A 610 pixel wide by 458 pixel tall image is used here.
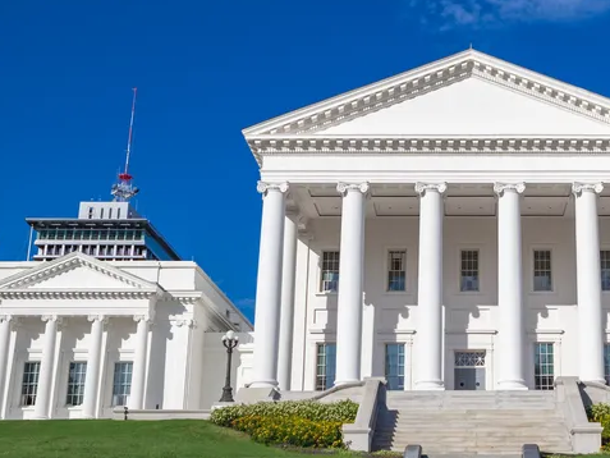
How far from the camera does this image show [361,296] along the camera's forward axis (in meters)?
39.6

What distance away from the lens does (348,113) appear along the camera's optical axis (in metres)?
41.2

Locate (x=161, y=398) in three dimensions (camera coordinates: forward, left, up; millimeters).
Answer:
(52849, 7627, -9332)

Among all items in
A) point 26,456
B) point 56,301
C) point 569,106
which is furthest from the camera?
point 56,301

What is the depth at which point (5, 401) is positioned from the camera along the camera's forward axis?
52.8 meters

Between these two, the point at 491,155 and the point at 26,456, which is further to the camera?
the point at 491,155

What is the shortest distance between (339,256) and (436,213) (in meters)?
7.12

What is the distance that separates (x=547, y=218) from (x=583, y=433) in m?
19.8

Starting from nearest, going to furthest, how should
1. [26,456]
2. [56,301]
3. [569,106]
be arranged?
[26,456] < [569,106] < [56,301]

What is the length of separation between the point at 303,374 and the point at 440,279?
9.91 meters

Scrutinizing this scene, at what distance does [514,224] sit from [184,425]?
1597cm

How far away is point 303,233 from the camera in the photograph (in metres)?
46.3

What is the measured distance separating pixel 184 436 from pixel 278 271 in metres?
11.7

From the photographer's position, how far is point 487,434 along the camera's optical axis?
28998 mm

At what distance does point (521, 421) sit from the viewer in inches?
1191

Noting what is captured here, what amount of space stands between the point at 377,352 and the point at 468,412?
12.6 m

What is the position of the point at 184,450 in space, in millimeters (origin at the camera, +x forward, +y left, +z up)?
(25937, 3148, -6027)

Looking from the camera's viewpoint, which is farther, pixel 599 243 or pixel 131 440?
pixel 599 243

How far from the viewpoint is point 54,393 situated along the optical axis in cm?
5267

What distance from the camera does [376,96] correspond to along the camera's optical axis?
41.0m

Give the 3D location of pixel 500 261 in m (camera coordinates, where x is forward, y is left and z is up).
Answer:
(38.60, -8.39, -1.40)

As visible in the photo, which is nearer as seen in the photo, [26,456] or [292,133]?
[26,456]

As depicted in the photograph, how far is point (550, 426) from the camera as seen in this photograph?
96.3 ft
